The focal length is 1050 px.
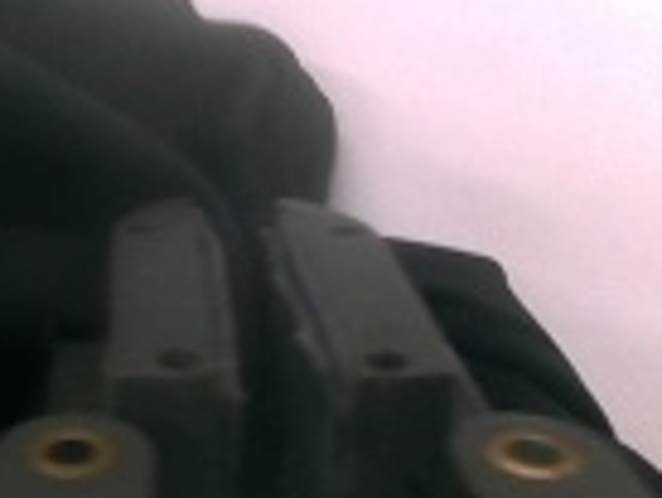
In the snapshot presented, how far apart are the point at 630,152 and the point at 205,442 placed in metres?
0.174

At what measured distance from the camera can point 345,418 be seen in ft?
0.262

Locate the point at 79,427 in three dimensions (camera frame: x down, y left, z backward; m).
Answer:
(0.012, 0.018, -0.072)

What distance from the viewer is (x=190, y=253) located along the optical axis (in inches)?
3.99

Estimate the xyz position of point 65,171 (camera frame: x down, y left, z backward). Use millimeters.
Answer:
(-10, 35, -137)

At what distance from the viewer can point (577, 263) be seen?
21.6 centimetres

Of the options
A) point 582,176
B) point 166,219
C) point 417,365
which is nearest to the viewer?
point 417,365

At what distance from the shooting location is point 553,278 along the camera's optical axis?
0.701 feet

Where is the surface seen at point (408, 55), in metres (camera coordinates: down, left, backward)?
(-0.046, -0.017, -0.255)

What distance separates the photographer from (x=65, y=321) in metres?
0.137

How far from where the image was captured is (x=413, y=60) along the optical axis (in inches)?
10.02

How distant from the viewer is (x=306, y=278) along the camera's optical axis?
0.096 metres

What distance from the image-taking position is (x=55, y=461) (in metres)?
0.070

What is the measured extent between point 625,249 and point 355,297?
137 mm

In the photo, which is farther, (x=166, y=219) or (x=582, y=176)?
(x=582, y=176)

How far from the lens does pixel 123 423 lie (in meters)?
0.077

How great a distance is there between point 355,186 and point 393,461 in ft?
0.499

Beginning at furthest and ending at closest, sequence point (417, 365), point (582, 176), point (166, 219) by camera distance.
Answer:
1. point (582, 176)
2. point (166, 219)
3. point (417, 365)

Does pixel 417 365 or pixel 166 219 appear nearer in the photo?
pixel 417 365

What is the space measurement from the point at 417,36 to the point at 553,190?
0.057 meters

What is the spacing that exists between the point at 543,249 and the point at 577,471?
0.150 meters

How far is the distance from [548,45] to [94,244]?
0.488 ft
